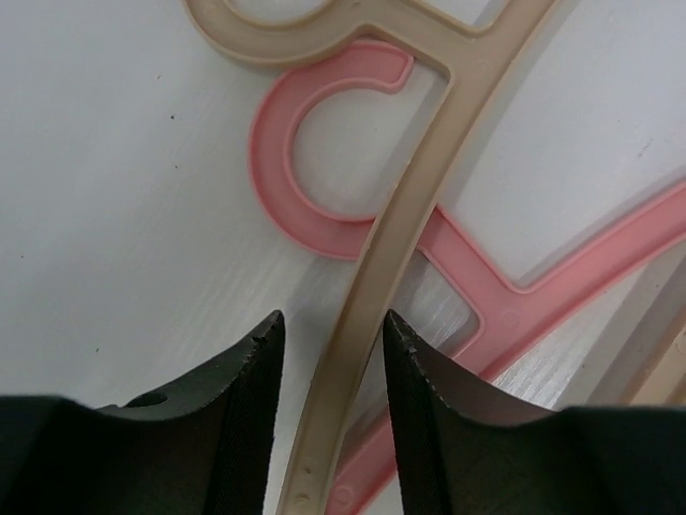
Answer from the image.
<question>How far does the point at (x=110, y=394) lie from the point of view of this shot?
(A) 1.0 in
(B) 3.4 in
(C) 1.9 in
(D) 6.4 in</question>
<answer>(D) 6.4 in</answer>
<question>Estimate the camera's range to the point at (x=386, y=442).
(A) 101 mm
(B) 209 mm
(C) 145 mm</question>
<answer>(C) 145 mm</answer>
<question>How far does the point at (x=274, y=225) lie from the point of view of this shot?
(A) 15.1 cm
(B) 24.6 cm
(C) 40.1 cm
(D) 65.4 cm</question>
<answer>(A) 15.1 cm</answer>
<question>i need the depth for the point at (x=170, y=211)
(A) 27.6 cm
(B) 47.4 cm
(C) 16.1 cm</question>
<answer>(C) 16.1 cm</answer>
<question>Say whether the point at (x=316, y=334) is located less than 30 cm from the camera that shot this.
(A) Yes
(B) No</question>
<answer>(A) Yes</answer>
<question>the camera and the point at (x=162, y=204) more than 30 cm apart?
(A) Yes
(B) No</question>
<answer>(B) No</answer>
